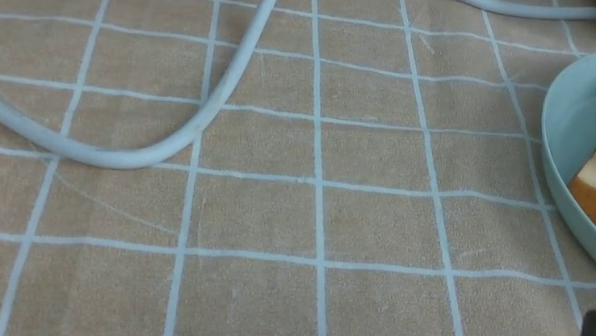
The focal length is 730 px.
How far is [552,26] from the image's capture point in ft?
1.295

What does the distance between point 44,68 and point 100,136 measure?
0.142 feet

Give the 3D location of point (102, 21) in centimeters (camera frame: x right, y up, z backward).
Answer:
(-8.4, 6.3, -32.7)

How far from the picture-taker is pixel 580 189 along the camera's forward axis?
0.930 ft

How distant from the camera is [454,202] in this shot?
0.939 feet

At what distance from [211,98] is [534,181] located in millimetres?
139

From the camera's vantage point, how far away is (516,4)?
39.6 centimetres

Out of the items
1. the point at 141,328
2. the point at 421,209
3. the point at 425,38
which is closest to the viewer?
the point at 141,328

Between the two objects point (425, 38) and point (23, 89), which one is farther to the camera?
point (425, 38)

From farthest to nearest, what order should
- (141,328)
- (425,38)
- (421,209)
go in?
(425,38) > (421,209) > (141,328)

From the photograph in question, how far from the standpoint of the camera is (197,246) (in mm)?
251

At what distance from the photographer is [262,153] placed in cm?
28.8

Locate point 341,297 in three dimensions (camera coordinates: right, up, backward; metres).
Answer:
(0.015, -0.044, -0.246)

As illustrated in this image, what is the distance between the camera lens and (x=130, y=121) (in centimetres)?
28.9

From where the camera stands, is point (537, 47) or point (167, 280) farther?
point (537, 47)

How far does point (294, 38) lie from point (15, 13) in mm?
119

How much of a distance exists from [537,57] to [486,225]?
0.430 ft

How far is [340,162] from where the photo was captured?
29.1 cm

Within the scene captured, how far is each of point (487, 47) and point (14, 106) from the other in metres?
0.222

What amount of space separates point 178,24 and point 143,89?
0.048m

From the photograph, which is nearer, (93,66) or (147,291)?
(147,291)

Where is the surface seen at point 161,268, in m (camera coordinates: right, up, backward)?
(-0.044, -0.033, -0.243)

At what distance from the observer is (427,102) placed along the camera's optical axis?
0.327 metres
